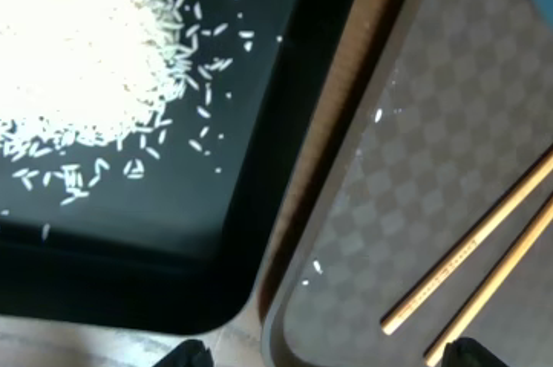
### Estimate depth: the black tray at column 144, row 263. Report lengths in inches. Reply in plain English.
The scene depth at the black tray at column 144, row 263 is 9.1 inches.

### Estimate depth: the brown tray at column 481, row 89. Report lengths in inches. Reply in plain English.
The scene depth at the brown tray at column 481, row 89 is 10.2 inches.

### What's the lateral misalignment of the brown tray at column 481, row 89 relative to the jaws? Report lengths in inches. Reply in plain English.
The lateral offset of the brown tray at column 481, row 89 from the gripper fingertips is 3.3 inches right.

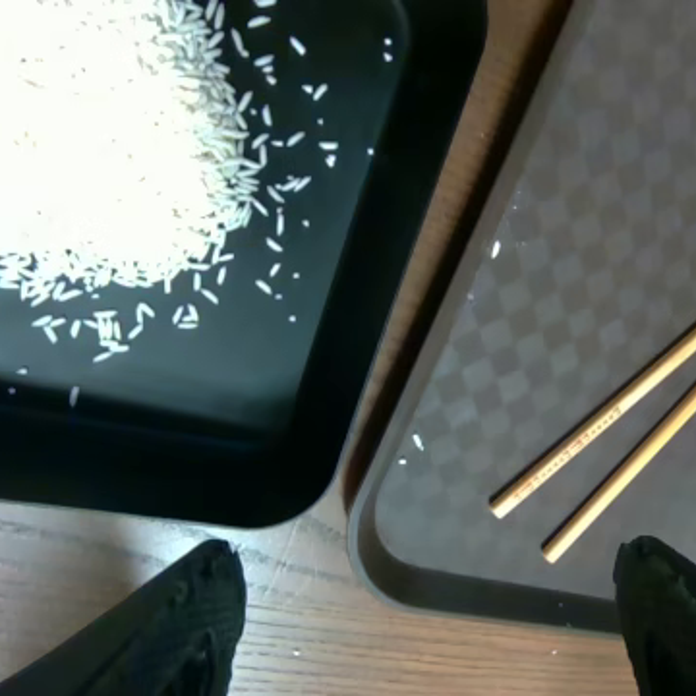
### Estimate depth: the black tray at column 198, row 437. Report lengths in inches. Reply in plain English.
The scene depth at the black tray at column 198, row 437 is 9.1 inches.

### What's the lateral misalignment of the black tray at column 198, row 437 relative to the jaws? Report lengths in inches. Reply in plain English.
The lateral offset of the black tray at column 198, row 437 from the gripper fingertips is 3.2 inches left.

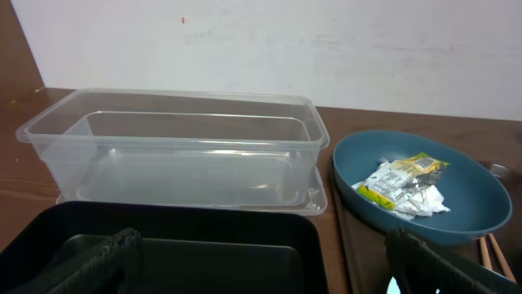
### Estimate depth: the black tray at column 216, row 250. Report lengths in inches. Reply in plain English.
The scene depth at the black tray at column 216, row 250 is 11.1 inches.

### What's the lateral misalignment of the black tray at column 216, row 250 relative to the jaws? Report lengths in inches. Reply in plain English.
The lateral offset of the black tray at column 216, row 250 from the gripper fingertips is 1.9 inches left.

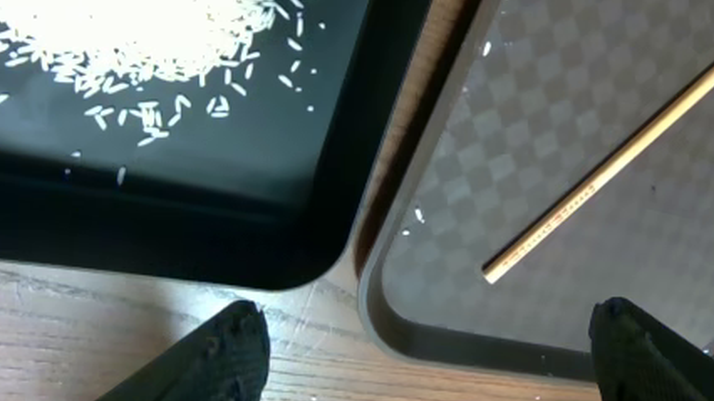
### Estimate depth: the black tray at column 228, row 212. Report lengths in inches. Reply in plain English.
The scene depth at the black tray at column 228, row 212 is 9.1 inches.

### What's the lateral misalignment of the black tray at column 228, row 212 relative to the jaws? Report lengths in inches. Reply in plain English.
The lateral offset of the black tray at column 228, row 212 from the gripper fingertips is 3.2 inches left.

